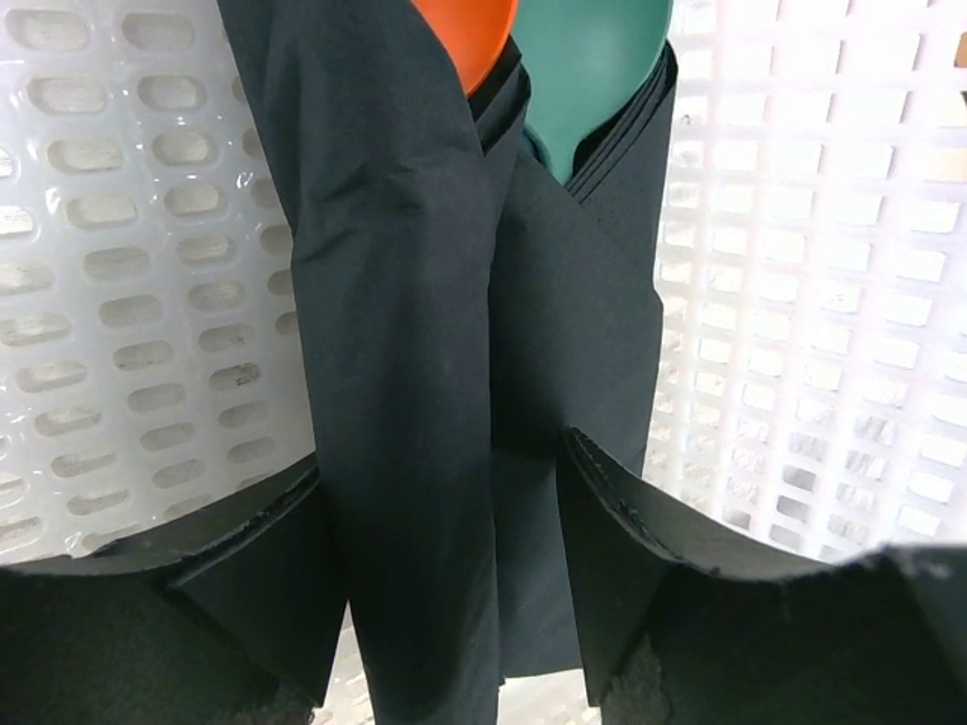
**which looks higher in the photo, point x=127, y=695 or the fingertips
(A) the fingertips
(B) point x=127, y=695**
A

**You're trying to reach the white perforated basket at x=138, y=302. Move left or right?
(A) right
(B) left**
B

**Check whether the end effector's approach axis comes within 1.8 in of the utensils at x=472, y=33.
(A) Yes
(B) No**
B

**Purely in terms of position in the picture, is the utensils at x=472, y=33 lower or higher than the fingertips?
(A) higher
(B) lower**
A

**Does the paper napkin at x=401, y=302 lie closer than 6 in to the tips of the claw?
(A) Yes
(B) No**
A

